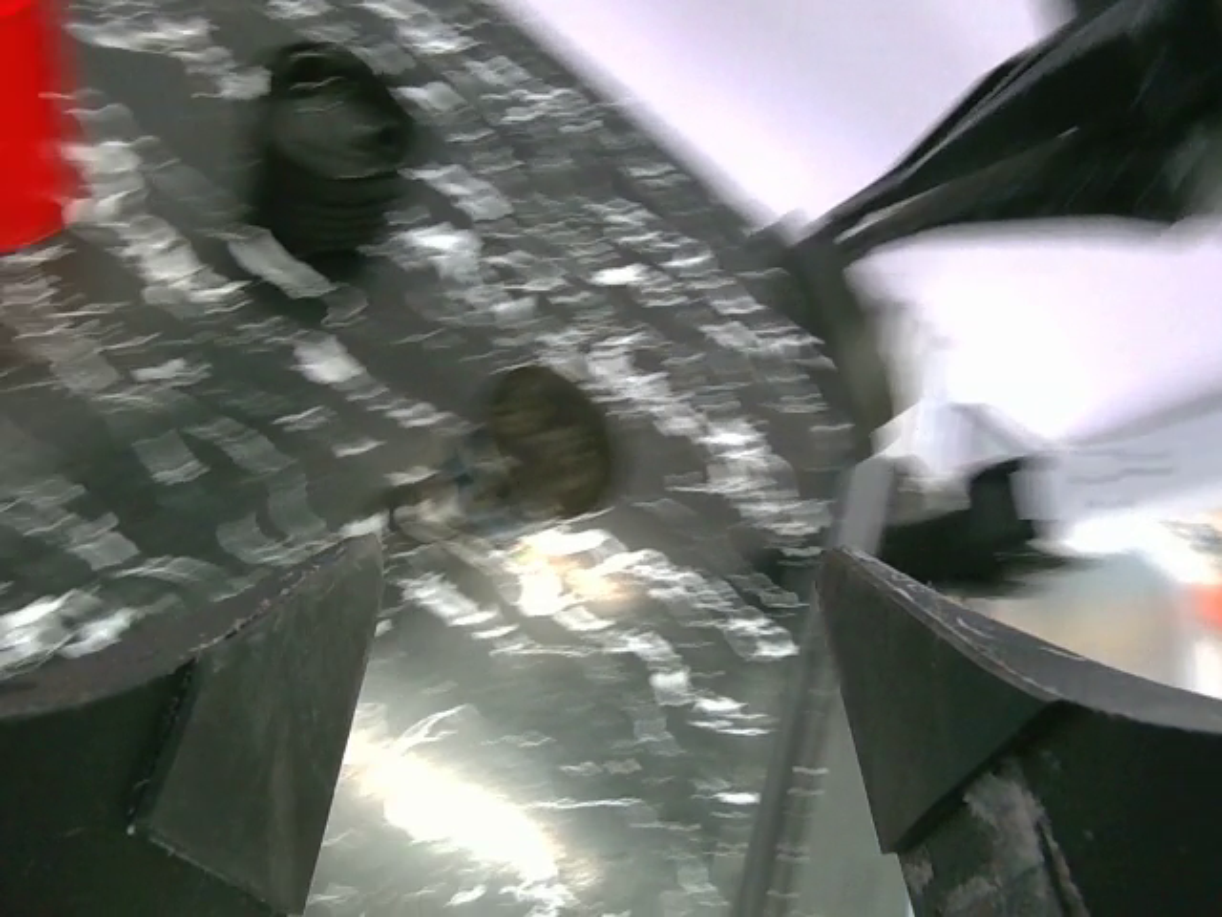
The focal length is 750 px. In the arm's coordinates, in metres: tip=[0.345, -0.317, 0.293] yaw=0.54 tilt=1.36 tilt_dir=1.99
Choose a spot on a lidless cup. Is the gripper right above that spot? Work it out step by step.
Lidless cup: pixel (337, 128)
Spot straight below the gripper: (327, 723)
Error right in the picture ≈ -0.065 m
Error up in the picture ≈ 0.305 m
Picture right, in the arm's axes = (cos(yaw), sin(yaw)) = (cos(0.54), sin(0.54)) = (0.858, 0.514)
Picture up, in the arm's axes = (-sin(yaw), cos(yaw)) = (-0.514, 0.858)
Move = error right × picture right + error up × picture up = -0.065 × (0.858, 0.514) + 0.305 × (-0.514, 0.858) = (-0.213, 0.228) m
Goal = tip + move = (0.345, -0.317) + (-0.213, 0.228) = (0.132, -0.089) m
Distance to move = √((-0.213)² + 0.228²) = 0.312 m
Lined up (within 0.02 m)? 0.312 ≥ 0.02, so no
